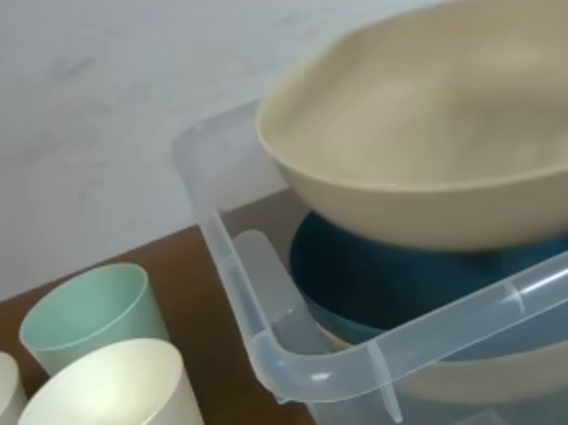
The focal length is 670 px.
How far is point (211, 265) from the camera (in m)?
0.556
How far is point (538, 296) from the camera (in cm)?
18.0
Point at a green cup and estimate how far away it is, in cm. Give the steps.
Position in the image: (112, 291)
Edge pixels: (19, 337), (154, 297)
Size in pixels = √((154 - 19)² + (337 - 297)²) = 141 px
Real size ≈ 8.2 cm
Depth = focal length × real size / size in pixels = 670 × 8.2 / 141 = 39.0 cm
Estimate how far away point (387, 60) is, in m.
0.356
